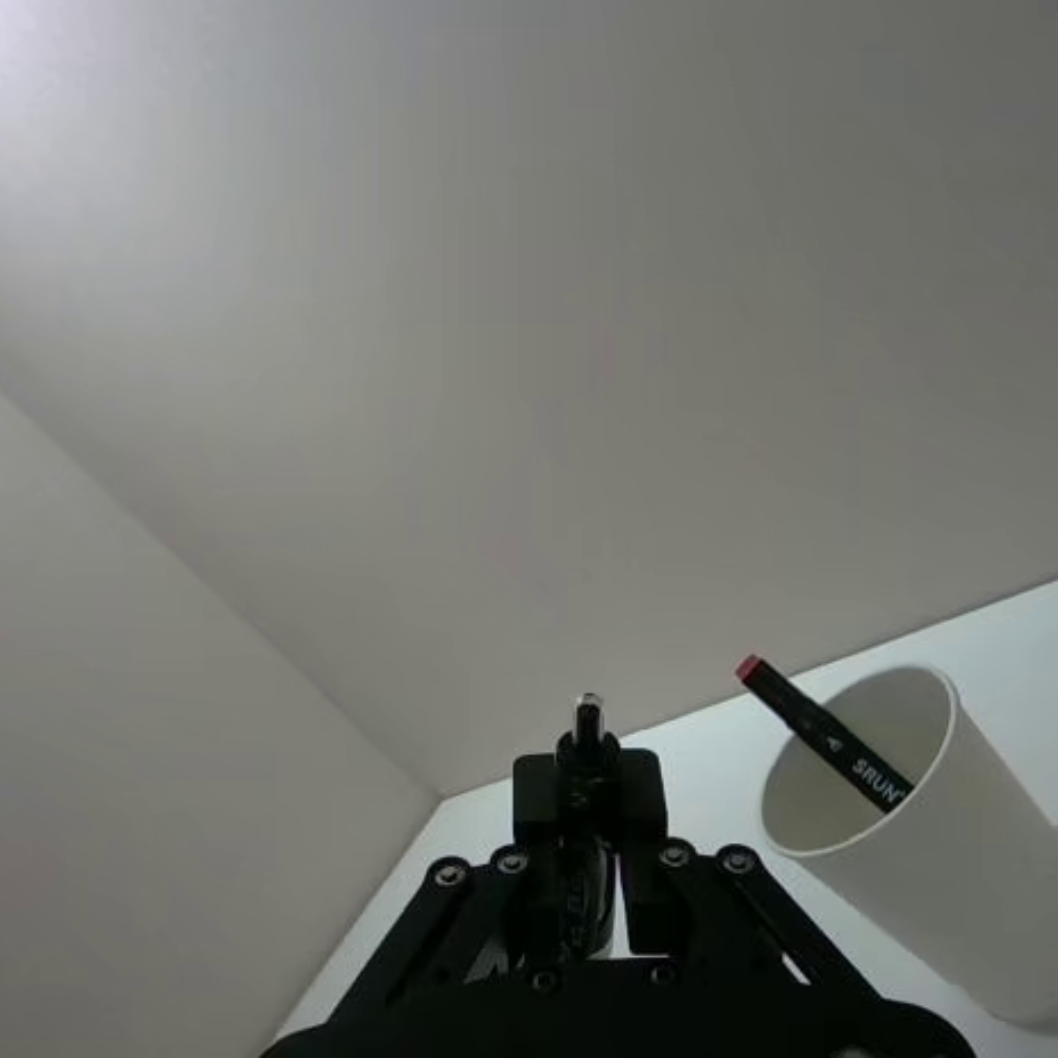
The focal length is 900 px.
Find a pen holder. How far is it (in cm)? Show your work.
Location: (961, 874)
Opposite edges: (889, 933), (1011, 773)
Span in pixels = √((1011 − 889)² + (933 − 773)²) = 201 px
Actual span ≈ 7.0 cm
Depth = focal length × actual span / span in pixels = 900 × 7.0 / 201 = 31.3 cm
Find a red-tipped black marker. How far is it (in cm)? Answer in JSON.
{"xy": [819, 728], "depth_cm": 35.6}
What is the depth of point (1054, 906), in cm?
30.5
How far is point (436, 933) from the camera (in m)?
0.133
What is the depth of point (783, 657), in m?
0.660
